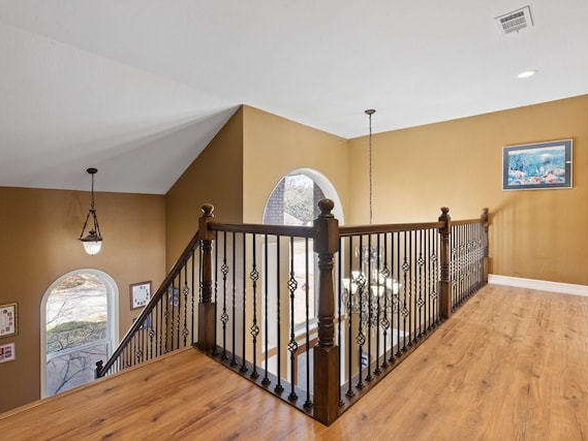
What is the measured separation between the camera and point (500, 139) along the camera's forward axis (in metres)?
4.25

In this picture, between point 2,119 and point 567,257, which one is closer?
point 2,119

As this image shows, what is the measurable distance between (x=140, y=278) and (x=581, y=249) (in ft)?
20.4

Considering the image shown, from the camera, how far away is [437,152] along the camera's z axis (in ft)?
15.8

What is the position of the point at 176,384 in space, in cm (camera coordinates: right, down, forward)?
(-69, 96, 184)

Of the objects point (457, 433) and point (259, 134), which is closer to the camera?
point (457, 433)

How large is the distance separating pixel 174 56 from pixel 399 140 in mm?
3702

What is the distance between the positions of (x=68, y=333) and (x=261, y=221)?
12.2 feet

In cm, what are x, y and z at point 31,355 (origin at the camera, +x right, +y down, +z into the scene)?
(-351, 181, 423)

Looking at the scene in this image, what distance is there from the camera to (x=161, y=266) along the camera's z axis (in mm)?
5501

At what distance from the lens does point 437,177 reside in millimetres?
4816

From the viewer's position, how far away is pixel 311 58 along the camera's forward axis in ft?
9.42

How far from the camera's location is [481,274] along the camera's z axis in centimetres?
431

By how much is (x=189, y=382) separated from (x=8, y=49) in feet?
9.32

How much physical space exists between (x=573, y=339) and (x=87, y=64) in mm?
4662

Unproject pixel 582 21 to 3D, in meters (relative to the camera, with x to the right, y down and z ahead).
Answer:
(2.18, -1.50, 2.36)

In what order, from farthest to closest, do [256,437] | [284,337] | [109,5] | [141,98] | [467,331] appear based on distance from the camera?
[284,337], [141,98], [467,331], [109,5], [256,437]

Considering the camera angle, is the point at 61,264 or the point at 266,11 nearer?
the point at 266,11

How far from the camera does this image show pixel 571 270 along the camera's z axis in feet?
12.5

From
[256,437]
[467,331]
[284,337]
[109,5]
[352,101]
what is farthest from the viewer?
[284,337]

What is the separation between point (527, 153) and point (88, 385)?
5084 mm

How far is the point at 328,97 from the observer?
3.82 meters

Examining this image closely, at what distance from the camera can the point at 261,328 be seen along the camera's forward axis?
4.45m
